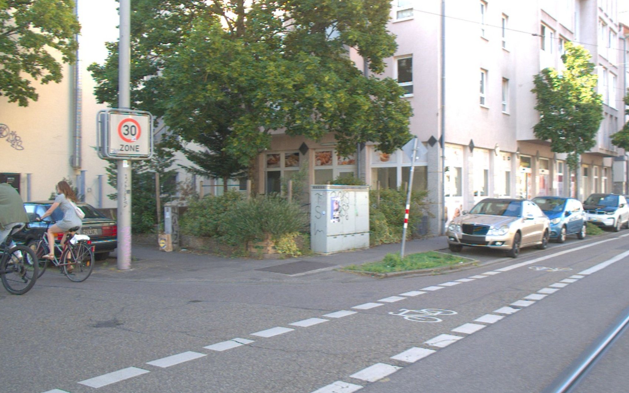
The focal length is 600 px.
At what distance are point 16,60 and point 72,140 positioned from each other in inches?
157

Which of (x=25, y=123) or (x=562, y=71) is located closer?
(x=562, y=71)

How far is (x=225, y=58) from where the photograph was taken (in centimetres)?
1479

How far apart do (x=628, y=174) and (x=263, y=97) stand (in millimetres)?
44207

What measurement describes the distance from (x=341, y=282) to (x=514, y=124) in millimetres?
18554

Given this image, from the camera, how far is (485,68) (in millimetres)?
24354

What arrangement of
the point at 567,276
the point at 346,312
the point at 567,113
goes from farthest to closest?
the point at 567,113
the point at 567,276
the point at 346,312

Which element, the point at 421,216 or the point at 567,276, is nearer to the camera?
the point at 567,276

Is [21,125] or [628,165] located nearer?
[21,125]

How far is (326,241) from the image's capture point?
1471 cm

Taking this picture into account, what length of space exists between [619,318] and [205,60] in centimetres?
1101

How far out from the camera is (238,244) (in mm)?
14630

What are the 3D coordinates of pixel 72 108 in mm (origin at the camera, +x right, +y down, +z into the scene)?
(-11301, -3913, 28379)

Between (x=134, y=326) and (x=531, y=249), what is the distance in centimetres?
1295

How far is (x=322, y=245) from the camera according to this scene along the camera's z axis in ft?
48.5

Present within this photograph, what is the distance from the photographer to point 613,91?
39918 millimetres

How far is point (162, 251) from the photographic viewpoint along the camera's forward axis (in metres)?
15.7

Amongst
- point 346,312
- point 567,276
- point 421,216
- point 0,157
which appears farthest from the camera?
point 0,157

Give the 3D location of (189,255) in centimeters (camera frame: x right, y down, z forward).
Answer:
(-307, 137, 1483)

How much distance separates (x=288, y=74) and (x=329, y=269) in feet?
15.7

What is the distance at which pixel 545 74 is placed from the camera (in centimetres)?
2533

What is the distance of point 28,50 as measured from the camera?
22475 mm

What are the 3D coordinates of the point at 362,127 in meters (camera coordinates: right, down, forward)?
(1.23, -1.69, 15.41)
